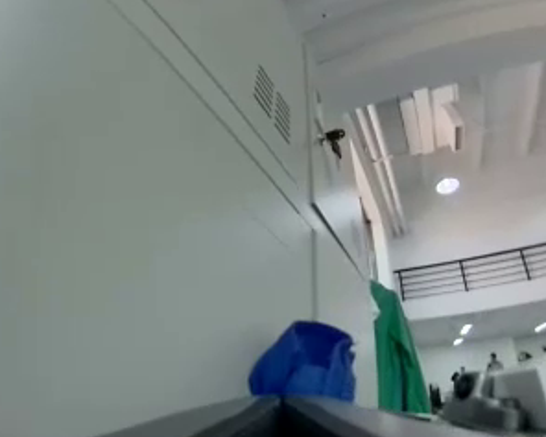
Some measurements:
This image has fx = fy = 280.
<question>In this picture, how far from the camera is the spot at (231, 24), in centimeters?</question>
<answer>roughly 23.5 centimeters</answer>
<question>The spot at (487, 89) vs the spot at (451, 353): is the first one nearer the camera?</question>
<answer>yes</answer>
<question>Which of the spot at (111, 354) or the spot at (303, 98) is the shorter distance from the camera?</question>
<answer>the spot at (111, 354)</answer>
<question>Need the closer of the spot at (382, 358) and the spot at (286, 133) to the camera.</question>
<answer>the spot at (286, 133)</answer>
